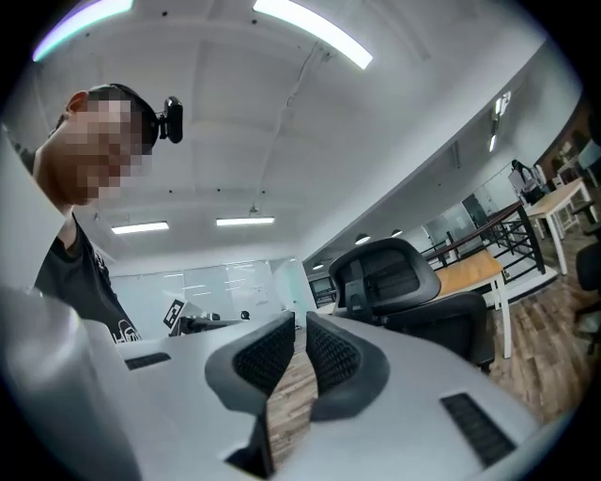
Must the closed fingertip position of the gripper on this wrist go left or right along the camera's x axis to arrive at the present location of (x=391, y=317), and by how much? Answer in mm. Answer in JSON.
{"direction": "right", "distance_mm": 225}

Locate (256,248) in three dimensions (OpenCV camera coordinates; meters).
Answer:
(-1.275, 0.205, 4.038)

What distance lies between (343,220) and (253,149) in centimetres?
233.5

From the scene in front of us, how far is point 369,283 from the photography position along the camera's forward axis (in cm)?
33.8

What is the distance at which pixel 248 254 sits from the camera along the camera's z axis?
12.640 ft

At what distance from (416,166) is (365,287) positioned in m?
2.38

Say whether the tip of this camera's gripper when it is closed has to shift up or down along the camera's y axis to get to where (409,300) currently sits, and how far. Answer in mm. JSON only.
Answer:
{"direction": "down", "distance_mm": 83}

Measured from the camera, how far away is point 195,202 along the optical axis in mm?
2780

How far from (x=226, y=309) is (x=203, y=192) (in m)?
2.78

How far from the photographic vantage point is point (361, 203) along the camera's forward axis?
2598 millimetres

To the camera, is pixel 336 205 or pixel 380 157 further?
pixel 336 205

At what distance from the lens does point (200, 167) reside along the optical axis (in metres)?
2.21

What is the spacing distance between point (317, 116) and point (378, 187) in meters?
1.69

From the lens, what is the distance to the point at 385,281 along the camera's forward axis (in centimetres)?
33.4

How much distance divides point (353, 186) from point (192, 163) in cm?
319.7

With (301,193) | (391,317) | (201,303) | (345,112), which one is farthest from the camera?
(301,193)

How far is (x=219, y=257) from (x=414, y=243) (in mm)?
8392

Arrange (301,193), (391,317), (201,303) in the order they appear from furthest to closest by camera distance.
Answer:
(301,193) → (201,303) → (391,317)

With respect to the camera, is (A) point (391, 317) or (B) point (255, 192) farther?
(B) point (255, 192)

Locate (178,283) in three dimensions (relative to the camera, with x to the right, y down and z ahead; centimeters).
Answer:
(-288.8, 99.3, 269.0)

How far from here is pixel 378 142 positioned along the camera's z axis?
2.11 meters

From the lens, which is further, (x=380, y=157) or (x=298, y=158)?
(x=298, y=158)

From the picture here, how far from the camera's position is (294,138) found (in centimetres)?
237.3

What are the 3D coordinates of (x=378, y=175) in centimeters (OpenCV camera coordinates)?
(140.4, -118.8, 221.7)

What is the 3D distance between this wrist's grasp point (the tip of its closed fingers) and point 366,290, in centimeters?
28.6

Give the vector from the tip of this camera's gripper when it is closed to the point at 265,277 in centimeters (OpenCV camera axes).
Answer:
(-95.6, 93.7, 365.1)

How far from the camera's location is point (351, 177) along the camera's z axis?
276.6cm
